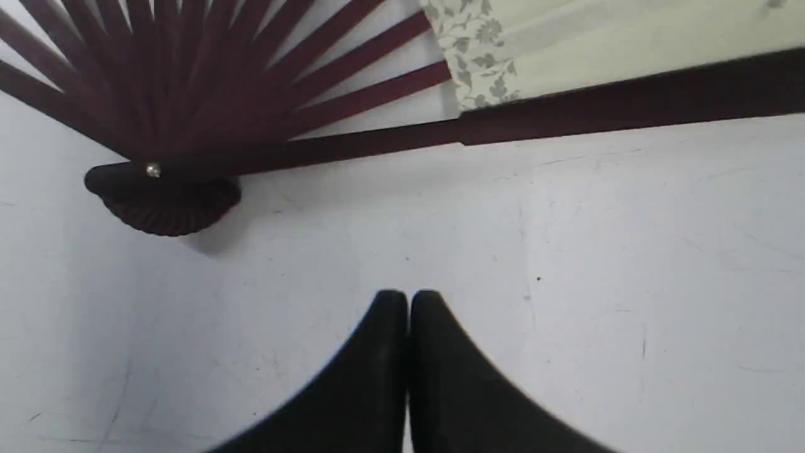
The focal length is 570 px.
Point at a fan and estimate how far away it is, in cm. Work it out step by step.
Pixel: (174, 93)
Endpoints: (53, 117), (735, 117)
Apparent span = 735 - 53 = 682 px
True span ≈ 26.0 cm
Distance = focal length · true span / apparent span = 570 · 26.0 / 682 = 21.7 cm
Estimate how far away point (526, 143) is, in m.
0.224
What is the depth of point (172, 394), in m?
0.237
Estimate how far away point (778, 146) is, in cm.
22.1
